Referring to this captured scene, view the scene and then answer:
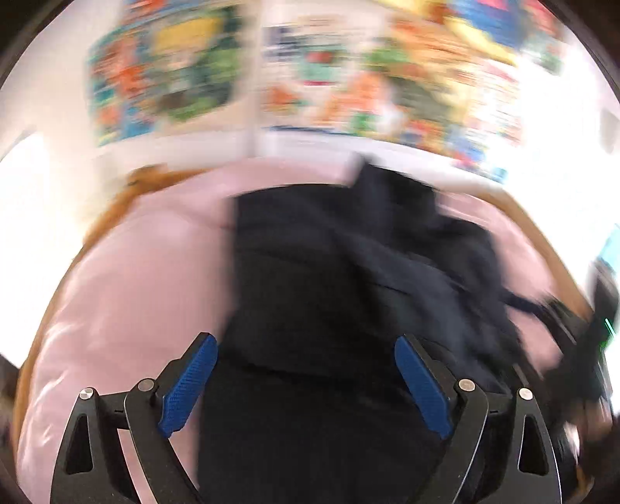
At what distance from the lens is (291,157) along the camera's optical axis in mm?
585

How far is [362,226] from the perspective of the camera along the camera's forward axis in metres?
0.40

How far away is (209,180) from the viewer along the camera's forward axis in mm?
421

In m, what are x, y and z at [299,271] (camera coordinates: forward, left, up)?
(0.286, 0.007, -0.004)

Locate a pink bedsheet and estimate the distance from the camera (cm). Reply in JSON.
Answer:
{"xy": [128, 294], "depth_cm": 23.5}

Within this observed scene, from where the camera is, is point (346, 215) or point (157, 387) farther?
point (346, 215)

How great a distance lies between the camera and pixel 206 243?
32.5cm

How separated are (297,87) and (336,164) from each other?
8.73 inches

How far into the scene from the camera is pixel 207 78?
0.42m

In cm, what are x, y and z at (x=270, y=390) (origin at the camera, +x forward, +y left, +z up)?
(19.6, 3.2, -11.2)

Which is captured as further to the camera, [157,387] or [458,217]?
[458,217]

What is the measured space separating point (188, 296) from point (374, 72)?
599 mm

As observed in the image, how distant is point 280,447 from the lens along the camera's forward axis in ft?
0.50

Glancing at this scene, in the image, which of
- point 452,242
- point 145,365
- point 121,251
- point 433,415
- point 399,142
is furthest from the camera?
point 399,142

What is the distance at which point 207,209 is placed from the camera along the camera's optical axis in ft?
1.24

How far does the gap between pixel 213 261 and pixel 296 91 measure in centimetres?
44.6

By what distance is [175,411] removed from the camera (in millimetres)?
64

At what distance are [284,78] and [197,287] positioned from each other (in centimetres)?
50.0
